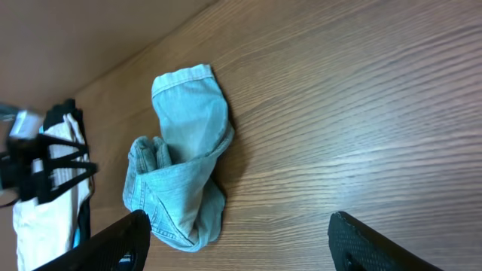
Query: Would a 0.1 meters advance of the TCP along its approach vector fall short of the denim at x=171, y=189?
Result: yes
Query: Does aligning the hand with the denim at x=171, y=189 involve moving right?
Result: no
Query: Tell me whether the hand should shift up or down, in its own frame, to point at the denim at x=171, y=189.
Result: down
